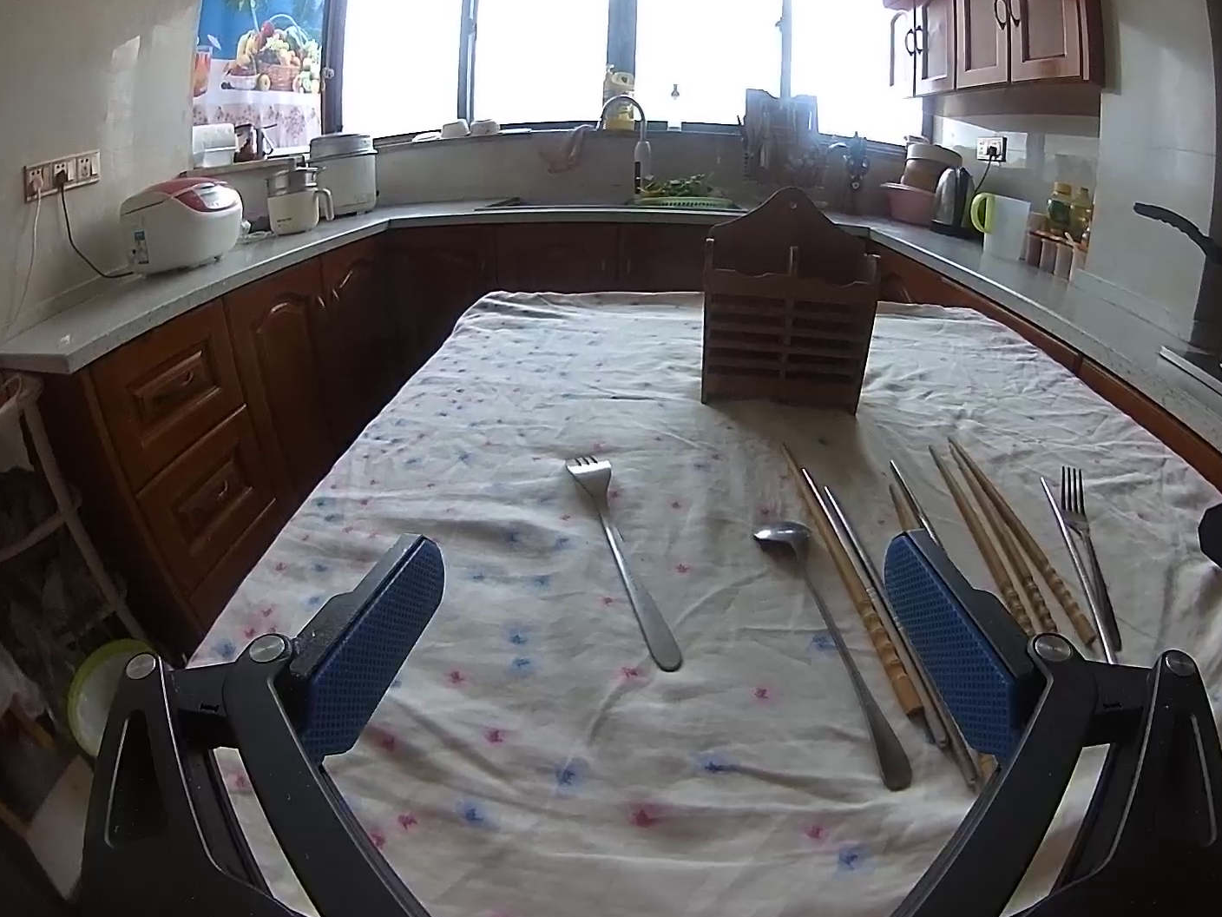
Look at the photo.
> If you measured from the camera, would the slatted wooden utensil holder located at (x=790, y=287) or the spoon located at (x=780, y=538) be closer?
The spoon
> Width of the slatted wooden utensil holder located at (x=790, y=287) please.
14.5 centimetres
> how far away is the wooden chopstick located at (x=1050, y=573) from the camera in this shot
24.8 centimetres
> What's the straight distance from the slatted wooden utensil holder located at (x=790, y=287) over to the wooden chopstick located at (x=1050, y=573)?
29.0 centimetres
